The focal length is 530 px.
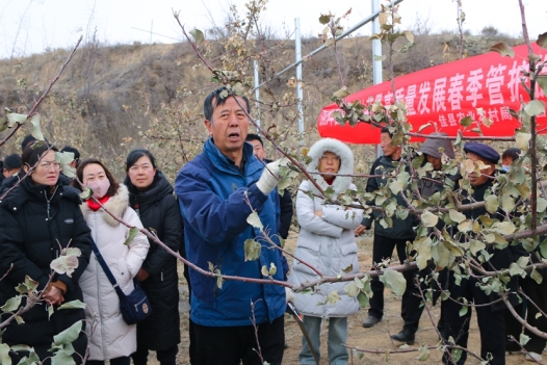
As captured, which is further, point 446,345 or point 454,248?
point 446,345

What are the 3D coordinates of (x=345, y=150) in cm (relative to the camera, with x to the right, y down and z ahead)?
(46, -20, 334)

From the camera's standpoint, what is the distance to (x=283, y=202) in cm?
393

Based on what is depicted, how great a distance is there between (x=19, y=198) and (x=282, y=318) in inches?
58.1

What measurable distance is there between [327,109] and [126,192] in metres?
3.43

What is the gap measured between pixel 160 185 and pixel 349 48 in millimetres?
19946

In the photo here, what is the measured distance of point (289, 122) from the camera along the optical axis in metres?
6.56

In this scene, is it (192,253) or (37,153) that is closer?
(192,253)

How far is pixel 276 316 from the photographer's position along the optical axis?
2240 millimetres

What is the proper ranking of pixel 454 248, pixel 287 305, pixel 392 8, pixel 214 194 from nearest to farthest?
1. pixel 454 248
2. pixel 392 8
3. pixel 214 194
4. pixel 287 305

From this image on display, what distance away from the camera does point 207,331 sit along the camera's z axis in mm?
2212

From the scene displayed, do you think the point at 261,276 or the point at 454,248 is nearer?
the point at 454,248

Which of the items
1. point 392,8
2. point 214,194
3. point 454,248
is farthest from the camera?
point 214,194

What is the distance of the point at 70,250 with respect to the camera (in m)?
1.15

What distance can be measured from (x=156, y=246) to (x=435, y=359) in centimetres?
229

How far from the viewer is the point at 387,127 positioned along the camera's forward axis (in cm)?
141

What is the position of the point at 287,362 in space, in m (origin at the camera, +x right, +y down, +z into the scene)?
(0.11, 1.36, 4.04)

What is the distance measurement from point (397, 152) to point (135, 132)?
51.3 feet

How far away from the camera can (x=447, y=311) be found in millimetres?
3400

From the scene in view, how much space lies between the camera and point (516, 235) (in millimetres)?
1176

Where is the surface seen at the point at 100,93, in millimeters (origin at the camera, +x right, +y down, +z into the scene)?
(-6505, -3360, 19659)

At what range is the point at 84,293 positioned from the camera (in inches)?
121

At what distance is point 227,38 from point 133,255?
16.9 feet
